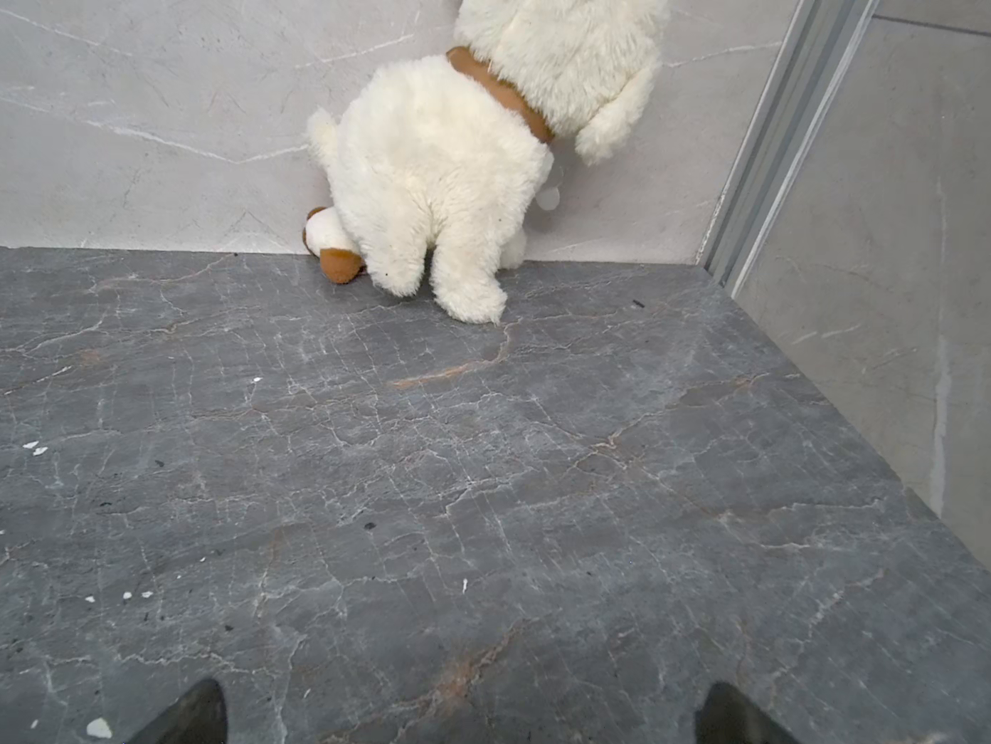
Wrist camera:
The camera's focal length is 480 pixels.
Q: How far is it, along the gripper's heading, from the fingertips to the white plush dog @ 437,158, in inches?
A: 10.5 in
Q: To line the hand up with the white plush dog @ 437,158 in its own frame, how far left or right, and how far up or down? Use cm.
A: left: 2.4 cm / up: 9.5 cm
